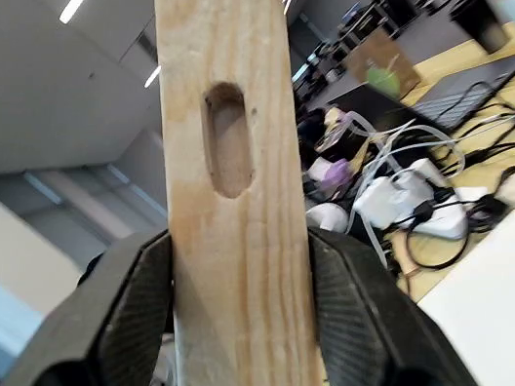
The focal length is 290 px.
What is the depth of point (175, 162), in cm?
8.7
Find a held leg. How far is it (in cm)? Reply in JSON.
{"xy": [233, 130], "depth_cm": 9.2}
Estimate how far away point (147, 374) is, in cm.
7.2
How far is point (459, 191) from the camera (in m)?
0.524
